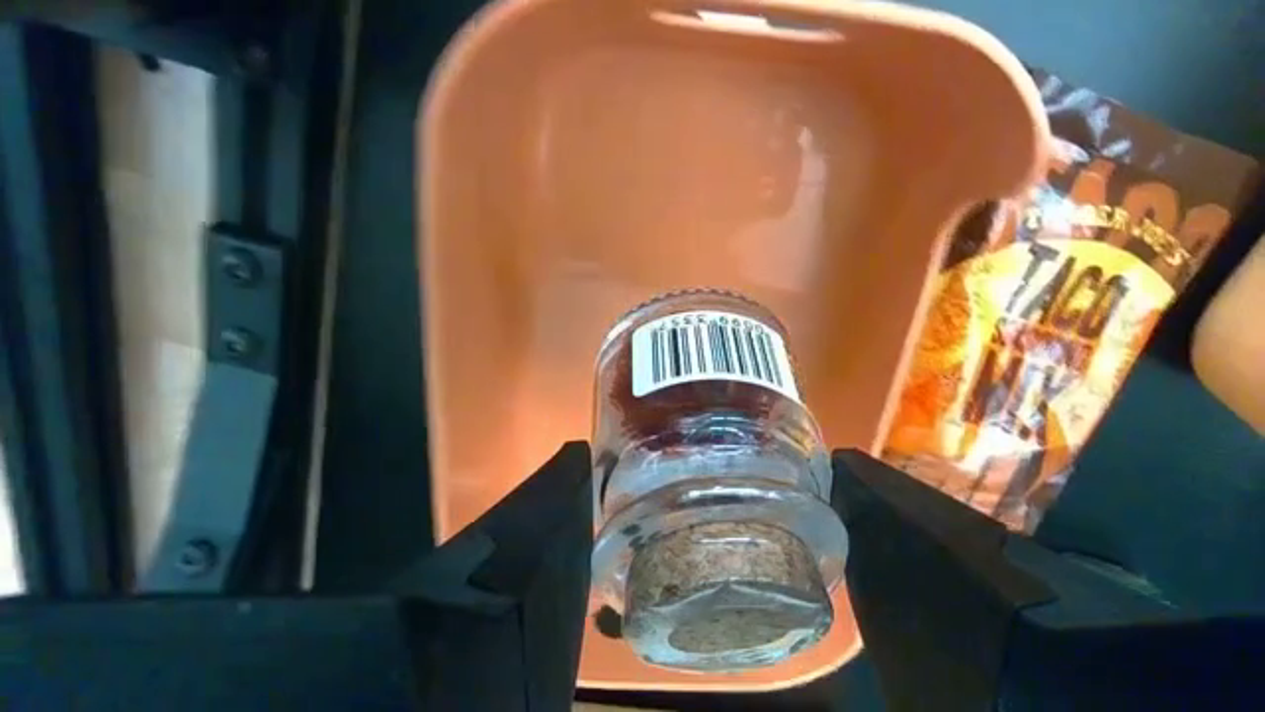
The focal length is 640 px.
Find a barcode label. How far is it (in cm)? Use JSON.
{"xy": [714, 353], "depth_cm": 10.3}
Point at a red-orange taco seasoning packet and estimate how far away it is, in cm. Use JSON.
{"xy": [1028, 339], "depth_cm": 17.7}
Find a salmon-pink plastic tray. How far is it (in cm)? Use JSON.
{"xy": [534, 258], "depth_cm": 17.3}
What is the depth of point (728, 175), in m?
0.16
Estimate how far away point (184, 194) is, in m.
0.16
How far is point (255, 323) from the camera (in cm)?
15.1
